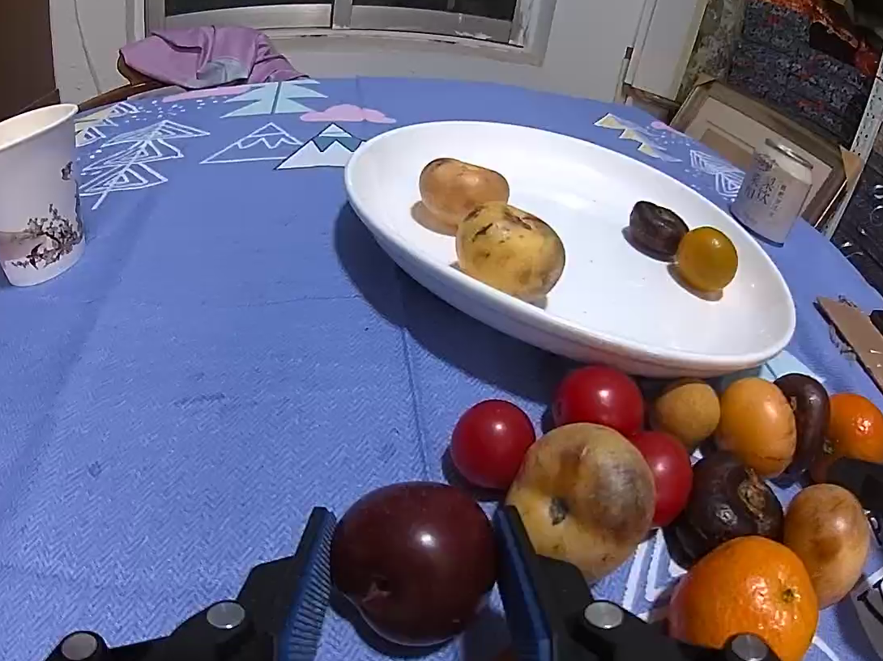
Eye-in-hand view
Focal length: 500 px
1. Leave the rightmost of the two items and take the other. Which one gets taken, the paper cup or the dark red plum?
The paper cup
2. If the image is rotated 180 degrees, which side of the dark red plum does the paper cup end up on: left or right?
Right
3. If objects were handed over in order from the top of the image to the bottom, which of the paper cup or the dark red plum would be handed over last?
The dark red plum
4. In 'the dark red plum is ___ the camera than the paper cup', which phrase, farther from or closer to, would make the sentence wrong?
Farther from
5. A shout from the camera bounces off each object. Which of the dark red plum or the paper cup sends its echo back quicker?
The dark red plum
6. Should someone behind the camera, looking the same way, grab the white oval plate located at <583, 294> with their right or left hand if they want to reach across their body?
Left
